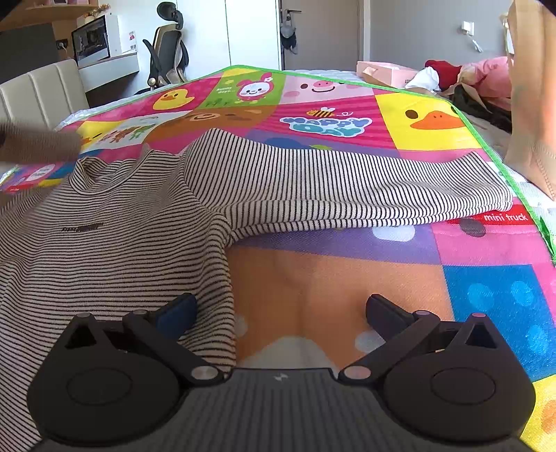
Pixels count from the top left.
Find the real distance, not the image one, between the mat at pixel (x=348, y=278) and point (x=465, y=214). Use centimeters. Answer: 12.8 cm
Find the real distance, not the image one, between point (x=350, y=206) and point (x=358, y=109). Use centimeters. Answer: 31.1 cm
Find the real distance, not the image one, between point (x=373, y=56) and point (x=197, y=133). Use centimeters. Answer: 250.2 cm
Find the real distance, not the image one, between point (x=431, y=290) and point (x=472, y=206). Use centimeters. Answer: 9.9 cm
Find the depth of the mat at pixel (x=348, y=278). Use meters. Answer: 0.152 m
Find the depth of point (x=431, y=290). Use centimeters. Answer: 13.9 cm
